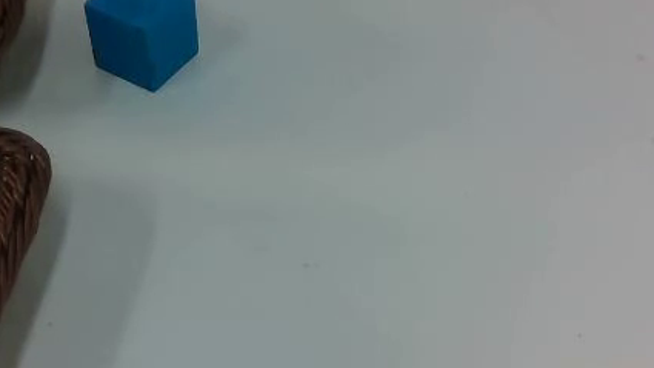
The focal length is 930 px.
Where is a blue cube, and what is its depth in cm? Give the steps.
Pixel: (142, 22)
Edges: (85, 3), (197, 50)
Span in pixels = sqrt((197 - 85)^2 + (50 - 3)^2) = 121 px
Physical span: about 7.8 cm
Distance = focal length * physical span / span in pixels = 930 * 7.8 / 121 = 60.0 cm
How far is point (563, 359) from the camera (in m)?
0.444
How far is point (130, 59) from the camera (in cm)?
57.8
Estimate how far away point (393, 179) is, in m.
0.527
